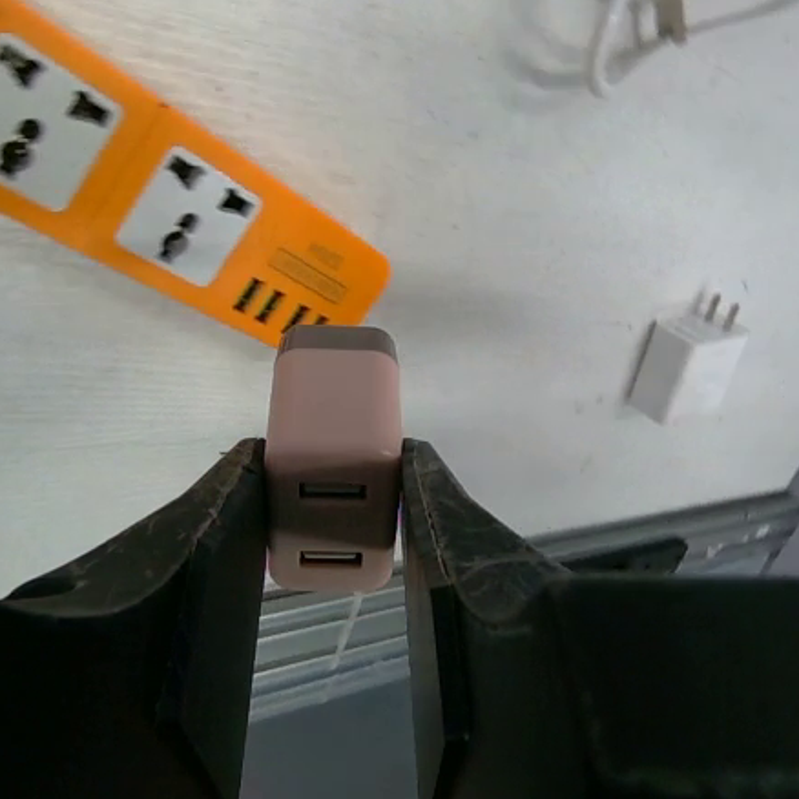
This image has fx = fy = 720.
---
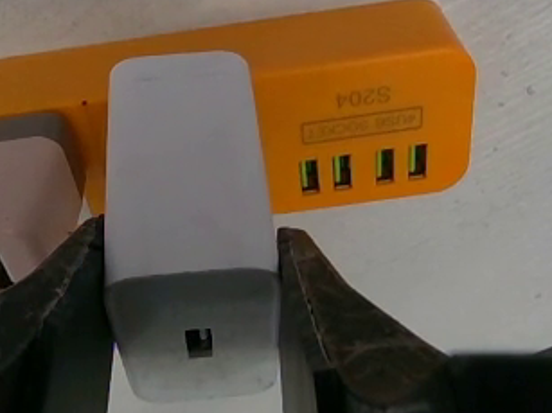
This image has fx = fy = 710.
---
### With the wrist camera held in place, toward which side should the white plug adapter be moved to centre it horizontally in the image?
right

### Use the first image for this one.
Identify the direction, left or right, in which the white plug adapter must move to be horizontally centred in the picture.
left

